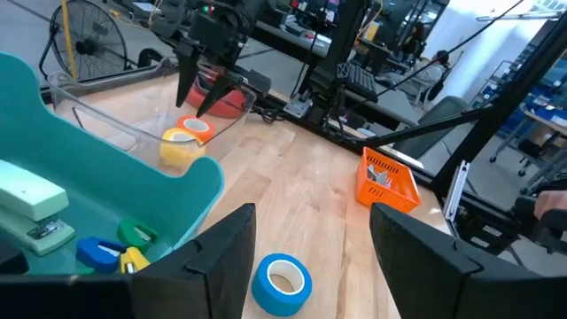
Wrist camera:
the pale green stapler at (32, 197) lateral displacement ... 213 mm to the left
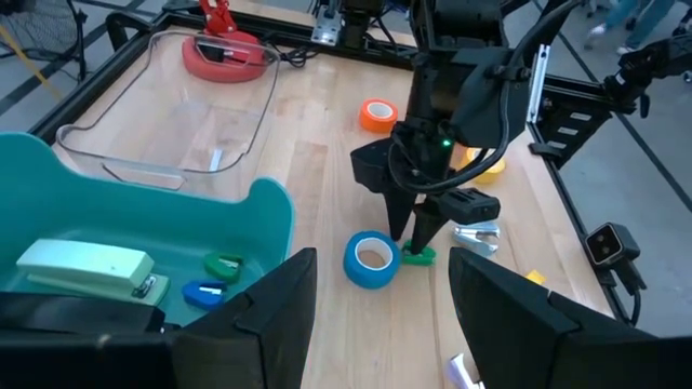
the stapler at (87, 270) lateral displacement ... 231 mm to the left
